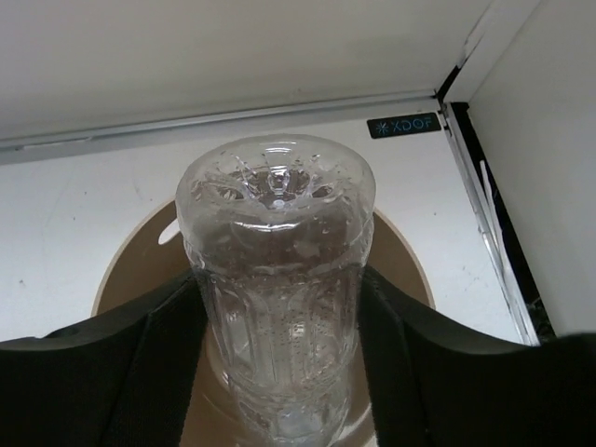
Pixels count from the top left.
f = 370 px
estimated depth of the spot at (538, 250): 0.501 metres
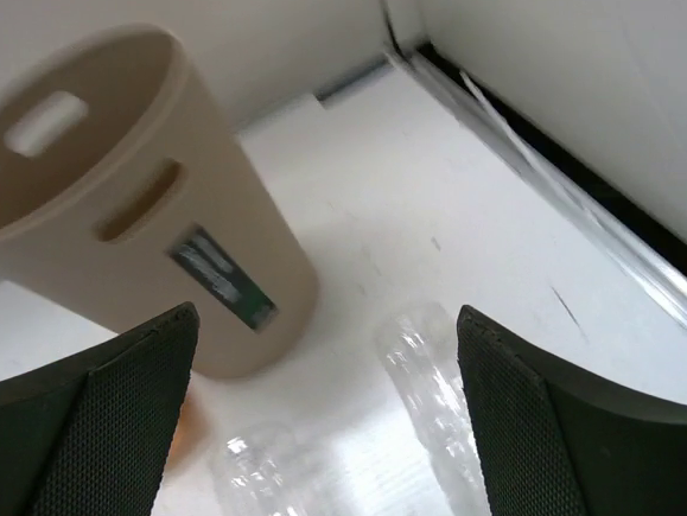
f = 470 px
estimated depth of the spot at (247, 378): 0.422 metres
